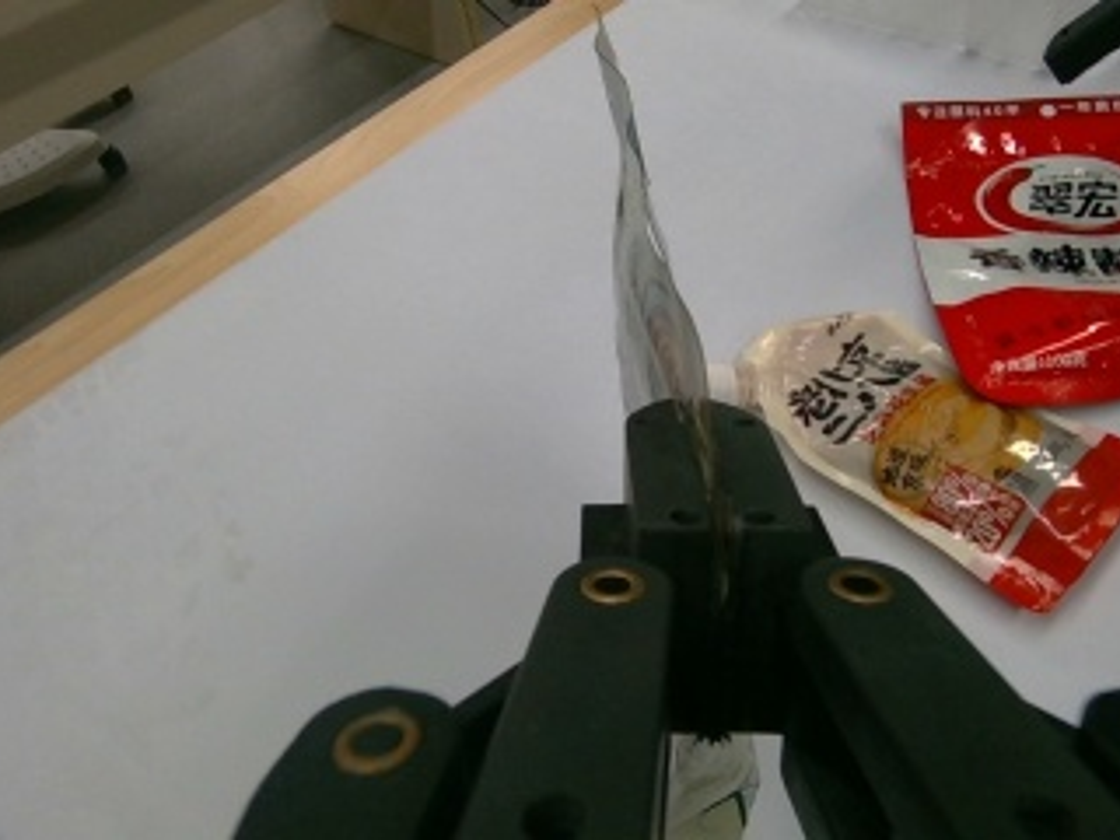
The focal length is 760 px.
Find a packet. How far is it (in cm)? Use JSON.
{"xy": [1013, 484], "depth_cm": 27.8}
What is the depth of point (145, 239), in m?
1.529
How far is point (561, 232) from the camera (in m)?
0.431
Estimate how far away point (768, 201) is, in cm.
42.5
